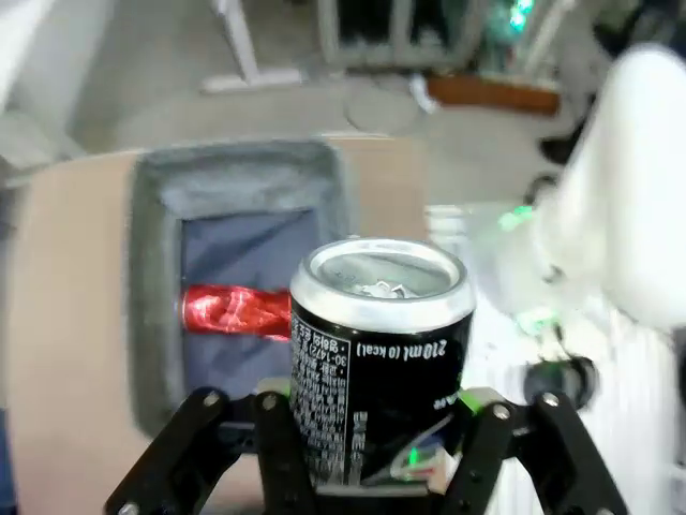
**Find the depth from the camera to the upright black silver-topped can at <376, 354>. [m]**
0.085 meters.

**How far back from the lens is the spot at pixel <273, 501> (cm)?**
7.3 centimeters.

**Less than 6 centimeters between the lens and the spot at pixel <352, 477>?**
No.

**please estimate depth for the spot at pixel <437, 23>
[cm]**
138.9 centimeters.

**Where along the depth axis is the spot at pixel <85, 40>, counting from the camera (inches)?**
59.7 inches.

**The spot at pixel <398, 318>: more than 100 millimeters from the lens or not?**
No.

